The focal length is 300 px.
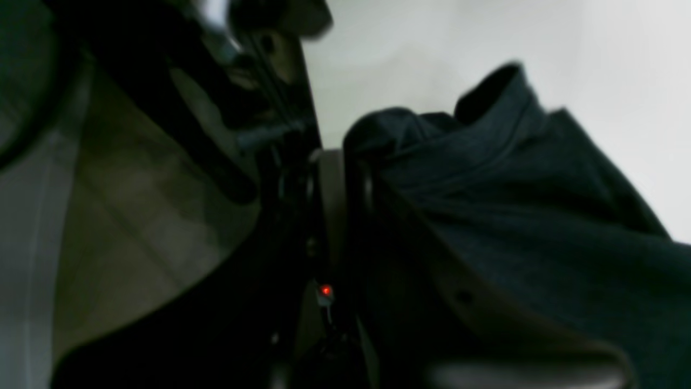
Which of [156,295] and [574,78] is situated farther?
[156,295]

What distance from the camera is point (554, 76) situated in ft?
0.716

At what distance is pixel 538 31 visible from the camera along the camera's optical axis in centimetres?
23.5

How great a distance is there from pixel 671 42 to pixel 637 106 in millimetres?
70

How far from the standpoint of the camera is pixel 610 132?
0.648 feet

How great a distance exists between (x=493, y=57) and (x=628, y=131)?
0.105m

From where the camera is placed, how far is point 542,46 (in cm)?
22.9

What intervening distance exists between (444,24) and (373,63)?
7.1 centimetres

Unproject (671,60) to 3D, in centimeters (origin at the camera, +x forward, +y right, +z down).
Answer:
(21.1, 23.8, -9.8)

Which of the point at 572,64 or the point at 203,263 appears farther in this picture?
the point at 203,263

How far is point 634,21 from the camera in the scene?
227mm

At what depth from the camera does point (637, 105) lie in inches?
7.95

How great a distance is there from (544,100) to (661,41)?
110 mm

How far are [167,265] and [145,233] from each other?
0.509ft

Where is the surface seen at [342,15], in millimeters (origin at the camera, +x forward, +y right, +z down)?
(269, -4, -164)

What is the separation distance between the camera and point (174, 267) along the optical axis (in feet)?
3.408

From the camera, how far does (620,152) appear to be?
0.191m

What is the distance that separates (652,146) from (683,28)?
0.116 m

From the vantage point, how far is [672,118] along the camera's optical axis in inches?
7.69

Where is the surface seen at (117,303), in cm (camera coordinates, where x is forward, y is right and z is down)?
(100.7, -78.6, 37.2)

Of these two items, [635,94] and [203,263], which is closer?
[635,94]
